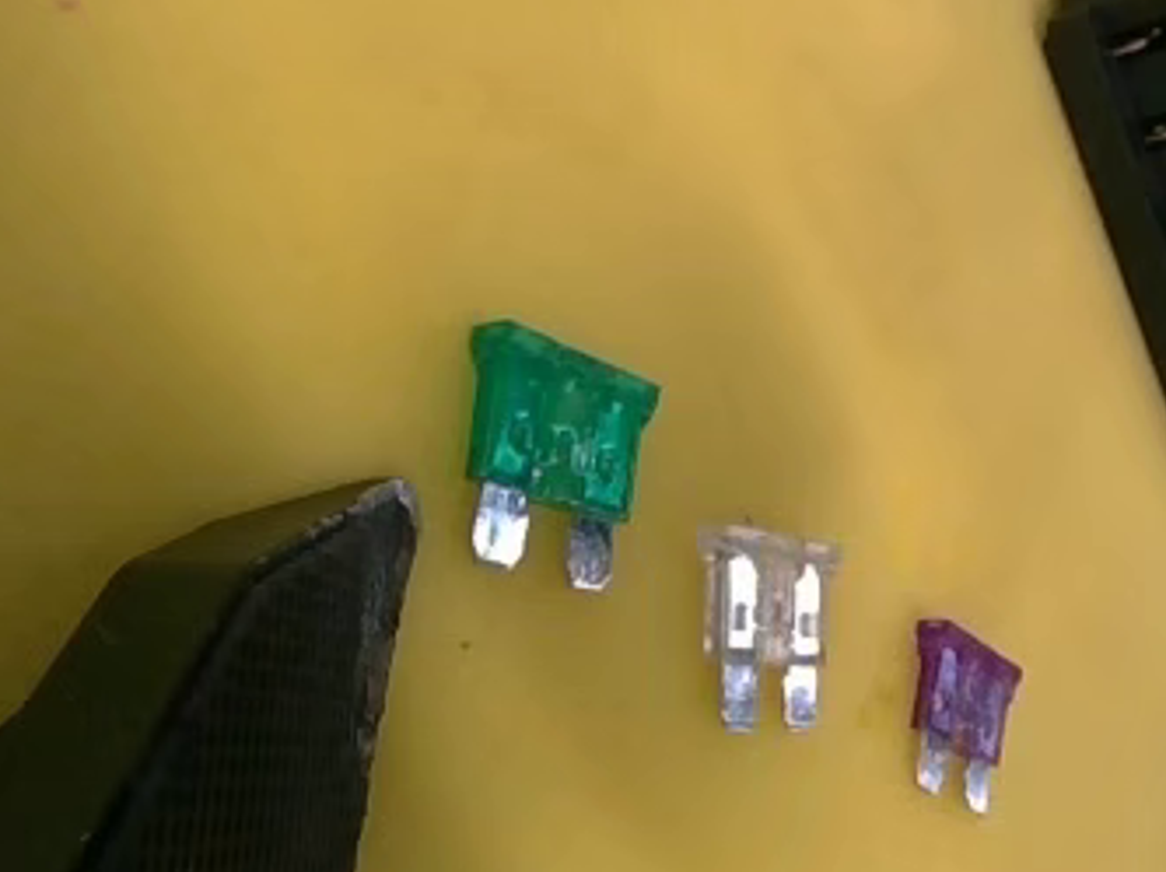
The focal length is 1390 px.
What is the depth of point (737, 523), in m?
0.134
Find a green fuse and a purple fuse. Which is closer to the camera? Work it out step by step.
Green fuse: pixel (561, 439), depth ~ 11.2 cm
Purple fuse: pixel (964, 691), depth ~ 15.7 cm
Depths: 11.2 < 15.7
Closer to the camera: green fuse
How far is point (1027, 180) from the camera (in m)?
0.209
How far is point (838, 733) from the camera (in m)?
0.140
